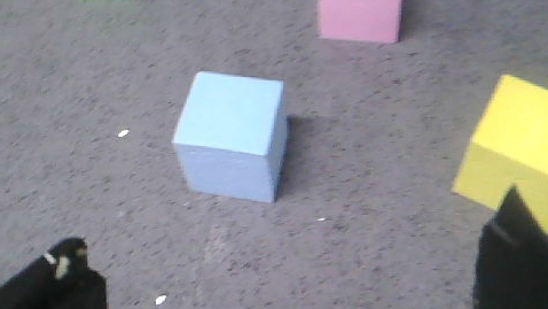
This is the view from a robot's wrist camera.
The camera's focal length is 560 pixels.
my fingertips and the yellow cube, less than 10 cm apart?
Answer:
no
